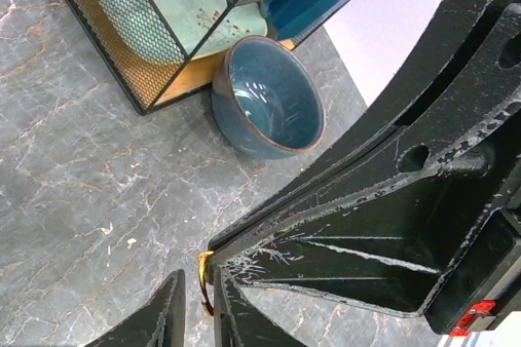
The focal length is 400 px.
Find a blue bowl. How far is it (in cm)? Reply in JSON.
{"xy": [268, 95], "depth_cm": 49.3}
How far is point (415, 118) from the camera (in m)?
0.121
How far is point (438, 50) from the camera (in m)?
0.116
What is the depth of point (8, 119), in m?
0.336
